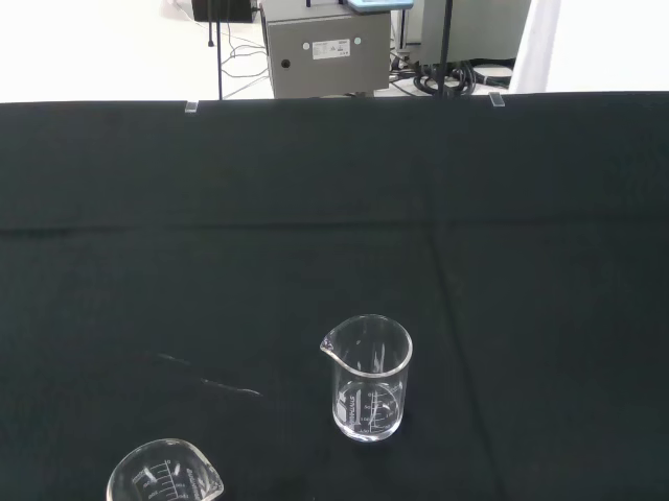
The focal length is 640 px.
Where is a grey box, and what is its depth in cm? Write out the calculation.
Position in the image: (294, 26)
Edge pixels: (268, 49), (388, 49)
Apparent size = 388 − 268 = 120 px
Actual size ≈ 43.4 cm
Depth = focal length × actual size ÷ apparent size = 640 × 43.4 ÷ 120 = 231.5 cm
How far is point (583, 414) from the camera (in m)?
0.59
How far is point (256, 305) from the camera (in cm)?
69.8
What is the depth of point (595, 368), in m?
0.63
